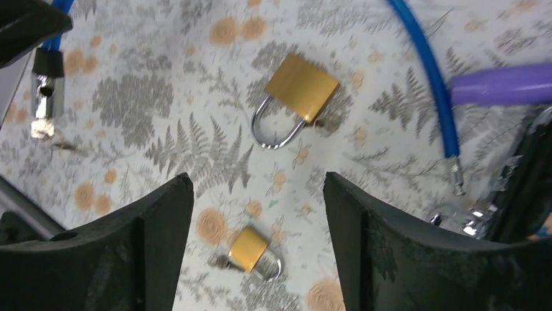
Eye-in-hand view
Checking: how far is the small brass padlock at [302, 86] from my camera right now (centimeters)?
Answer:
Approximately 32.2cm
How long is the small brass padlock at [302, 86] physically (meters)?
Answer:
Approximately 0.102m
